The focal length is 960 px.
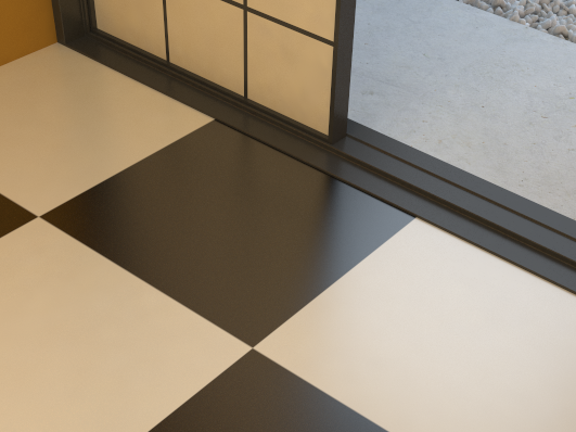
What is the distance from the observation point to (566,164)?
2.75 meters

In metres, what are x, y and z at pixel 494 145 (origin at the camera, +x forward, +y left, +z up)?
(2.82, -0.61, 0.21)

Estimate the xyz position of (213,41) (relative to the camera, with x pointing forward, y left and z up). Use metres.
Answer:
(2.67, 0.20, 0.47)

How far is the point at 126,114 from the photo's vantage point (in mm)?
2644

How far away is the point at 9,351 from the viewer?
6.28ft

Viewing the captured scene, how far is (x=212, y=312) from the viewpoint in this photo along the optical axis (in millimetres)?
2019

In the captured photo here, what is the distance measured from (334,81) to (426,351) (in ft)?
2.59

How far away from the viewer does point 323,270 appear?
7.01 ft

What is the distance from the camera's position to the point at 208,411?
1.79 meters

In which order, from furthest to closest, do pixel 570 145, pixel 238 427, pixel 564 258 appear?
pixel 570 145 → pixel 564 258 → pixel 238 427

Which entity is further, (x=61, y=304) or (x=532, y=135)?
(x=532, y=135)

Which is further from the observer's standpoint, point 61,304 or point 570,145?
point 570,145

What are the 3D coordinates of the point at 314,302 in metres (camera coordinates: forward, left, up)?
(2.05, -0.06, -0.19)

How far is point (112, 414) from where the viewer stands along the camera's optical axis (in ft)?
5.86

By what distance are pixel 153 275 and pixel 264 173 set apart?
47cm

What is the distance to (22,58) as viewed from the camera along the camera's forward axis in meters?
2.88

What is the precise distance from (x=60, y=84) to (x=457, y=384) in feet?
4.92

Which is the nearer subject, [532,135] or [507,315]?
[507,315]

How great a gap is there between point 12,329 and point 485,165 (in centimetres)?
141

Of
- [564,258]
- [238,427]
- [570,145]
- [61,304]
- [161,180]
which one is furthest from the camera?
[570,145]

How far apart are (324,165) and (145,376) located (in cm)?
83

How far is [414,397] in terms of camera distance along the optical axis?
1.83m

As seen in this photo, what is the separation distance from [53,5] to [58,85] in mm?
280
